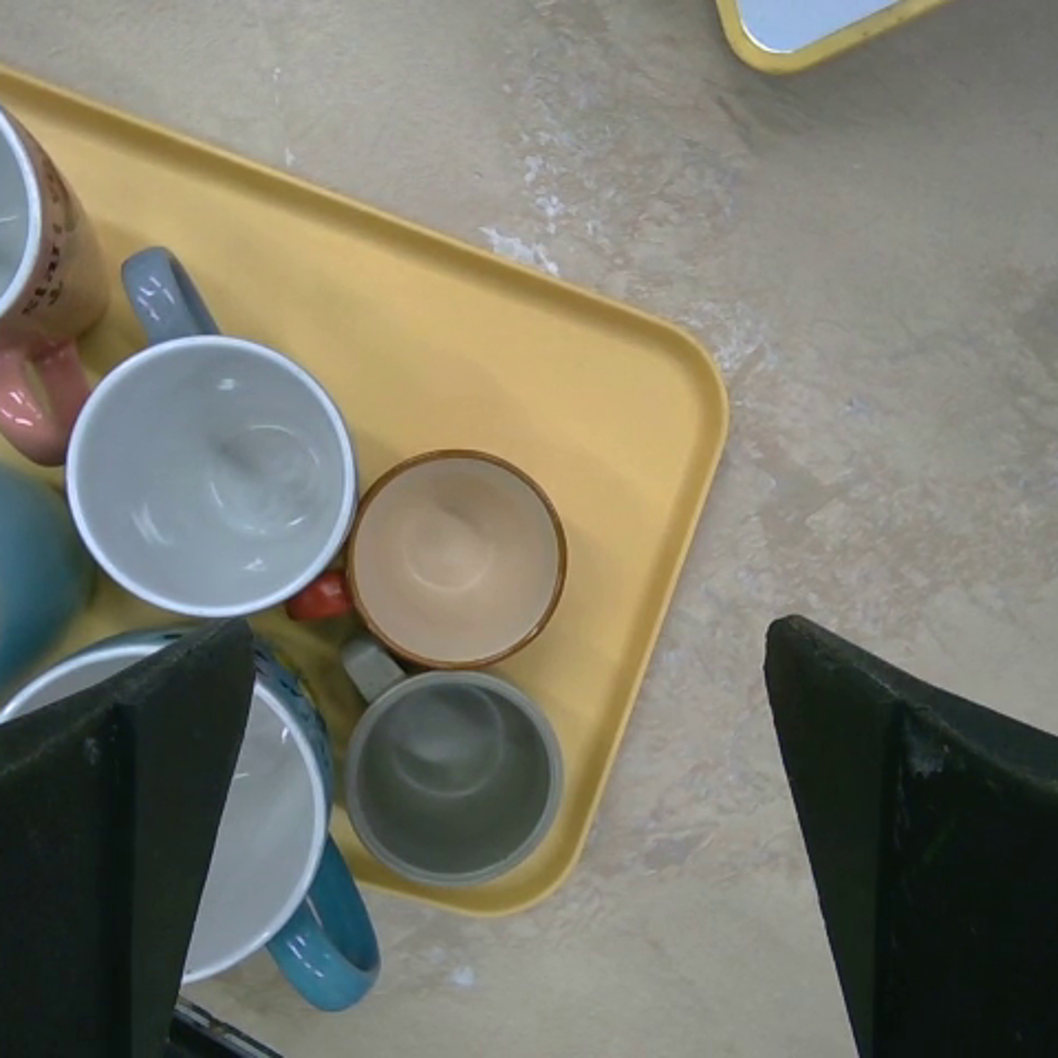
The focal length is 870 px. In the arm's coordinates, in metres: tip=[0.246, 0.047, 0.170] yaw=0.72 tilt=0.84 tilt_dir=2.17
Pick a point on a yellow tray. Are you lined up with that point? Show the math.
Yellow tray: pixel (644, 419)
Spot straight below the gripper: (454, 559)
Offset right in the image ≈ 0.068 m
Offset up in the image ≈ 0.049 m
Image right, in the arm's axes = (cos(yaw), sin(yaw)) = (cos(0.72), sin(0.72)) = (0.752, 0.659)
Image up, in the arm's axes = (-sin(yaw), cos(yaw)) = (-0.659, 0.752)
Move = offset right × image right + offset up × image up = 0.068 × (0.752, 0.659) + 0.049 × (-0.659, 0.752) = (0.019, 0.082) m
New position = tip + move = (0.246, 0.047) + (0.019, 0.082) = (0.265, 0.129) m
Distance to move = √(0.019² + 0.082²) = 0.084 m
Lined up (within 0.02 m)? 0.084 ≥ 0.02, so no
